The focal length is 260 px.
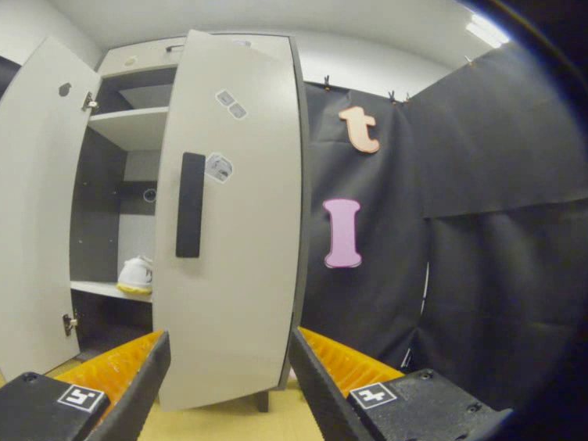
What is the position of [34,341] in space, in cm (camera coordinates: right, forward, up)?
(-45.3, 21.4, -25.5)

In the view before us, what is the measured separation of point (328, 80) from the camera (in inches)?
47.55

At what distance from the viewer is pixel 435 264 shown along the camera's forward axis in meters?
1.02

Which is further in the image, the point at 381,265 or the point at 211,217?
the point at 381,265

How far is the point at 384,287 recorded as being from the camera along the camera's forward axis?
103.3cm

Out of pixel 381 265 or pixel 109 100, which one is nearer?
pixel 109 100

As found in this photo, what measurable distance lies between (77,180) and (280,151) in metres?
0.46

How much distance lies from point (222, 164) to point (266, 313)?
0.30 m

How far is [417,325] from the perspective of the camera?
3.435 ft

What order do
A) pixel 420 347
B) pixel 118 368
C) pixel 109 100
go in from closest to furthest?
pixel 118 368 → pixel 109 100 → pixel 420 347

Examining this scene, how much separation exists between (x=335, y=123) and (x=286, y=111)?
0.76 m

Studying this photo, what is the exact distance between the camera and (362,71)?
4.167ft

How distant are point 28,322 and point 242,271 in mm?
426

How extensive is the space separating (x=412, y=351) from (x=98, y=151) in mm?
1587

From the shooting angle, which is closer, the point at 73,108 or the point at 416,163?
the point at 73,108

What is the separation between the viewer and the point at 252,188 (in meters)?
0.42

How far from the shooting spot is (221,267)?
0.38 metres

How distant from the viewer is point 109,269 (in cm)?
58.1

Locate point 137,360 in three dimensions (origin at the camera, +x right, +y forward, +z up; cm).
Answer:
(-7.3, 8.9, -8.1)

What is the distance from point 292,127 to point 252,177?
0.15m

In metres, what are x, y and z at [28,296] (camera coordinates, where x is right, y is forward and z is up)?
(-0.453, 0.232, -0.151)

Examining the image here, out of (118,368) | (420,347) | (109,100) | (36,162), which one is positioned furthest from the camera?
(420,347)

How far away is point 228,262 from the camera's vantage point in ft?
1.26
